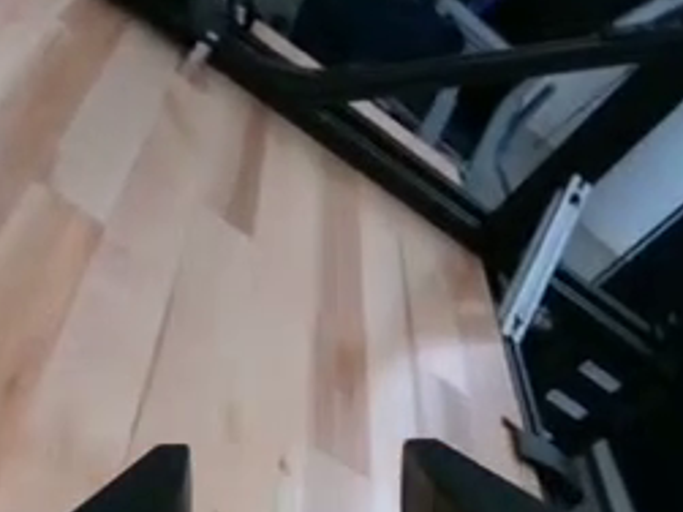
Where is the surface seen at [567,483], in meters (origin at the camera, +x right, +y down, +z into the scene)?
(0.147, 0.151, 0.595)

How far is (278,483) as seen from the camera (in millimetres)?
399

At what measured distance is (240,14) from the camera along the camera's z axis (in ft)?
2.389

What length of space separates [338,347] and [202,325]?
10.6 cm

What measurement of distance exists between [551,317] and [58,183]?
0.535m

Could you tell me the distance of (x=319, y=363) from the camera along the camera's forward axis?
1.640 ft

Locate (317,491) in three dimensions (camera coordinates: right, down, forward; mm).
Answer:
(-12, 112, 415)

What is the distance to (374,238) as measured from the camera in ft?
2.235

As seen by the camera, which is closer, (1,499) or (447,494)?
(447,494)

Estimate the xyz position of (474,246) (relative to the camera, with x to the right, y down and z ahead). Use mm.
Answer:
(115, -7, 813)

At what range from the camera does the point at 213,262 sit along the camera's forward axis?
502 millimetres

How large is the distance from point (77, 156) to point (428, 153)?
1.485ft

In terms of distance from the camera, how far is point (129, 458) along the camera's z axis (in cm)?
34.6

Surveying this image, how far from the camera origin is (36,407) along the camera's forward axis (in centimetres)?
33.2

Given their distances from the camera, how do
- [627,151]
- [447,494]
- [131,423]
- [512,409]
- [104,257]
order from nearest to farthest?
[447,494] → [131,423] → [104,257] → [512,409] → [627,151]

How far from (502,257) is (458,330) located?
0.163 meters

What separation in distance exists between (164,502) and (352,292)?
0.507m

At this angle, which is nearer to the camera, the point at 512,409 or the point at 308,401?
the point at 308,401

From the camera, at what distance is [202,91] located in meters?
0.667

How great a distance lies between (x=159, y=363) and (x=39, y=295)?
0.064 meters

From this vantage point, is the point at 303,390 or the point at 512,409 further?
the point at 512,409

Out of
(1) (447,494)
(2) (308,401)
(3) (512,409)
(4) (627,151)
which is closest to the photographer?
(1) (447,494)

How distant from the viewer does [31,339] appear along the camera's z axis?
35.7cm
